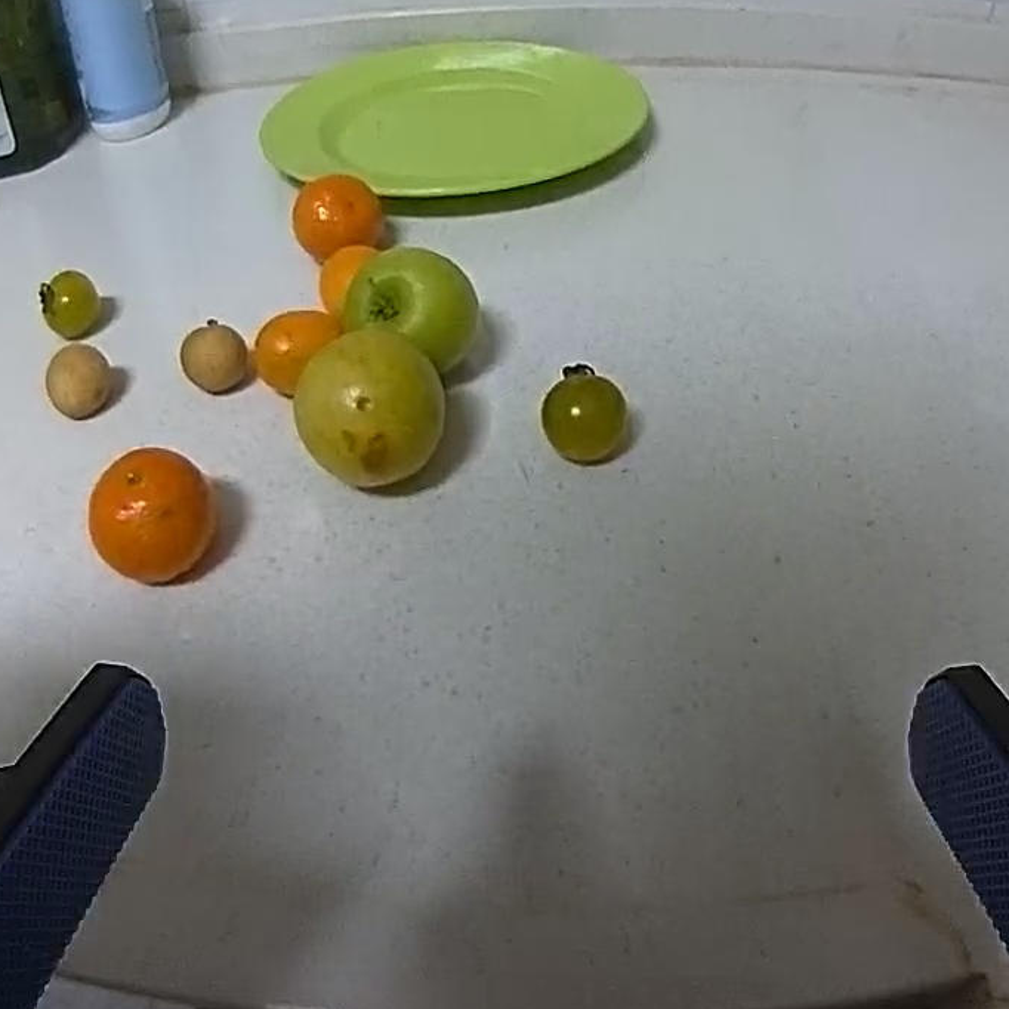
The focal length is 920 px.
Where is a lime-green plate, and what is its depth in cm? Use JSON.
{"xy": [437, 119], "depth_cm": 52.3}
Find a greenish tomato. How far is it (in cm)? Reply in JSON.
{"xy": [585, 419], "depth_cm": 29.6}
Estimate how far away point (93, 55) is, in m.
0.51
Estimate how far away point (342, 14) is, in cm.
58.3
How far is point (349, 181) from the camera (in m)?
0.40
